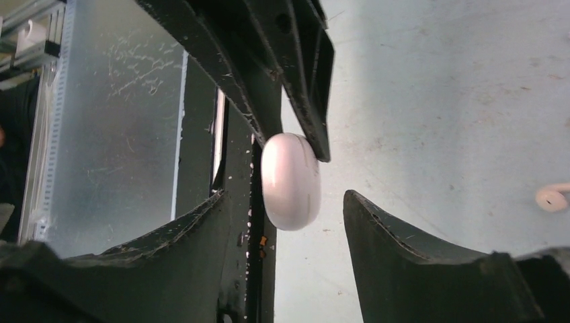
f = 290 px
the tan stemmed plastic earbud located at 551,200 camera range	20.0 cm.
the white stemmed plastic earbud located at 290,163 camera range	14.8 cm.
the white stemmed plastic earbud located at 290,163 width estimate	3.2 cm.
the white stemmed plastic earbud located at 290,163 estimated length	5.1 cm.
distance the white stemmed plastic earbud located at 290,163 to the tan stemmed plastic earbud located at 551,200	19.2 cm.
